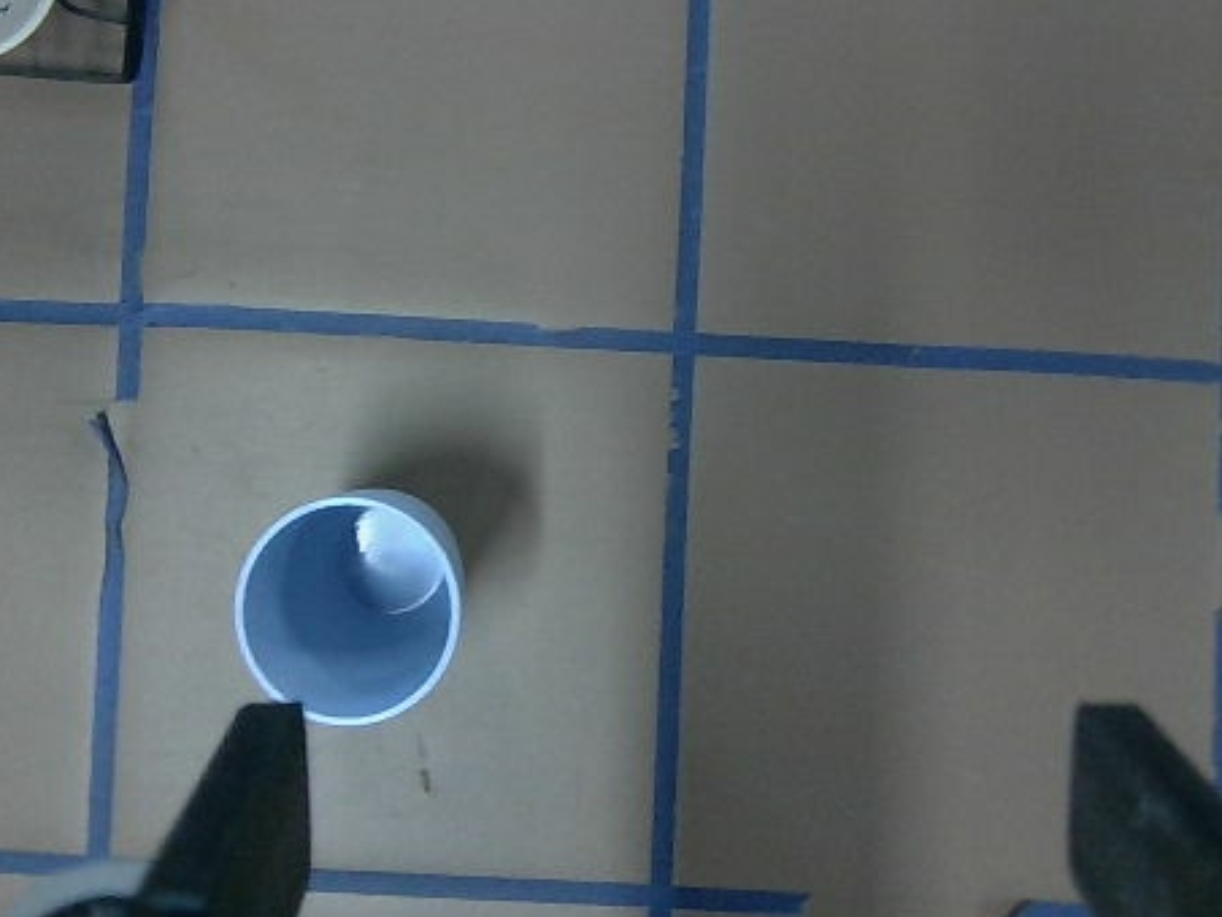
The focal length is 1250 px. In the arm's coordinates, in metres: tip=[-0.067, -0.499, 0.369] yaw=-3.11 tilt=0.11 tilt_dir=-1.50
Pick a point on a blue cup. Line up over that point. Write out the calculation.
Blue cup: at (350, 612)
Spot straight below the gripper: (617, 422)
Error right in the image ≈ -0.111 m
Error up in the image ≈ -0.076 m
Image right, in the arm's axes = (cos(yaw), sin(yaw)) = (cos(-3.11), sin(-3.11)) = (-1.000, -0.032)
Image up, in the arm's axes = (-sin(yaw), cos(yaw)) = (0.032, -1.000)
Move = error right × image right + error up × image up = -0.111 × (-1.000, -0.032) + (-0.076) × (0.032, -1.000) = (0.109, 0.080) m
New position = tip + move = (-0.067, -0.499) + (0.109, 0.080) = (0.042, -0.419) m
Distance to move = √(0.109² + 0.080²) = 0.135 m
Already lined up (within 0.02 m)? 0.135 ≥ 0.02, so no
